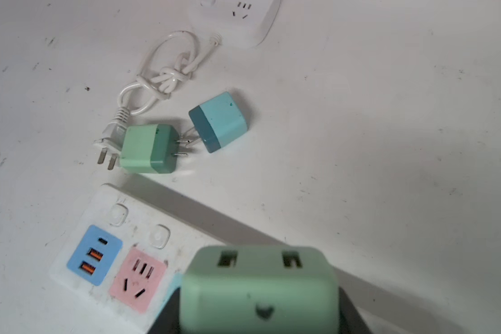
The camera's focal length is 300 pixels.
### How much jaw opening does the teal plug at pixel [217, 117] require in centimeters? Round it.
4cm

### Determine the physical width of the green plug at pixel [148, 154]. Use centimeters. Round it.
5cm

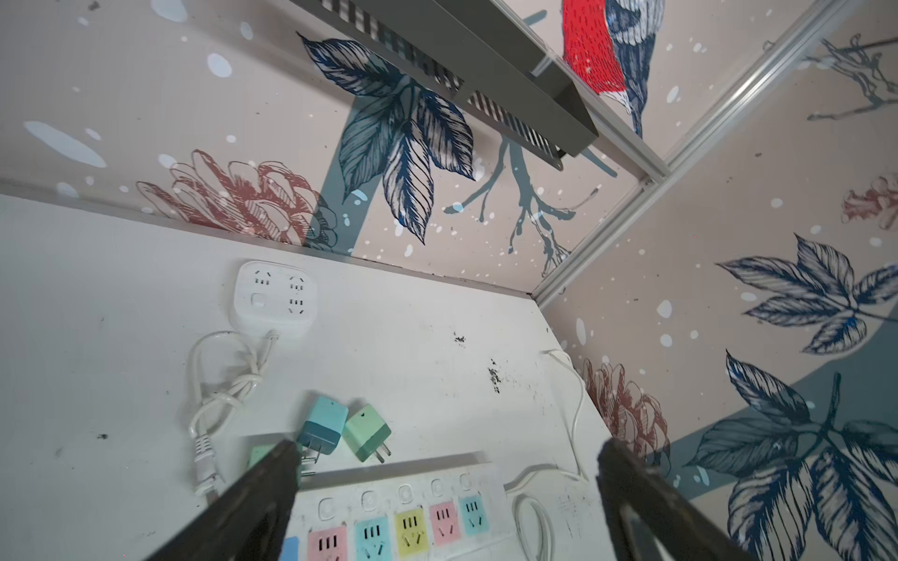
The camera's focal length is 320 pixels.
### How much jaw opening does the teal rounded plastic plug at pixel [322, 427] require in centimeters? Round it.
4cm

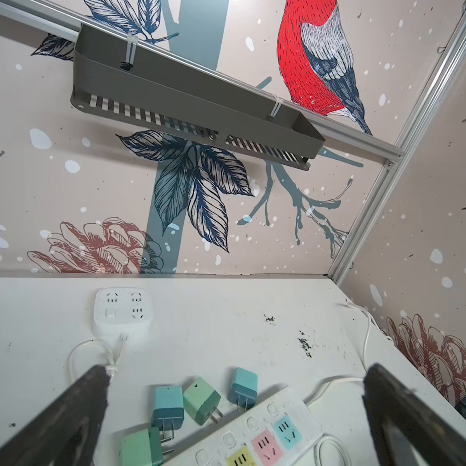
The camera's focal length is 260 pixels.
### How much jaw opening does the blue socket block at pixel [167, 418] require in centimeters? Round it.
4cm

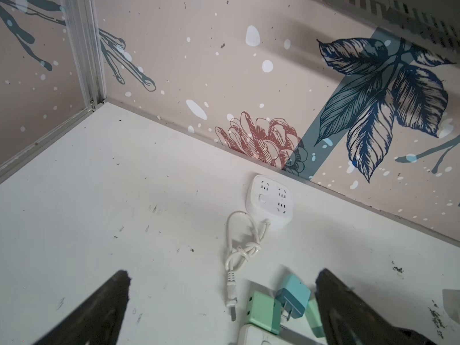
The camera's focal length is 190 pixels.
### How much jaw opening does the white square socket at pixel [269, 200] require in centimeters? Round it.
10cm

